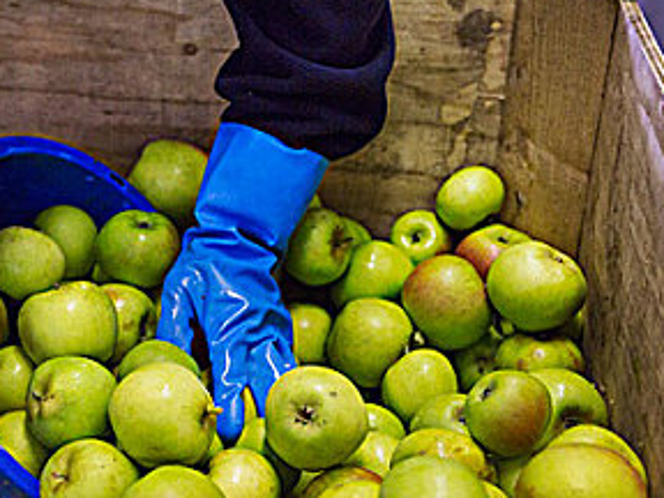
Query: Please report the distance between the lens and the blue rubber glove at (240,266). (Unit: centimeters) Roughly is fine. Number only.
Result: 108
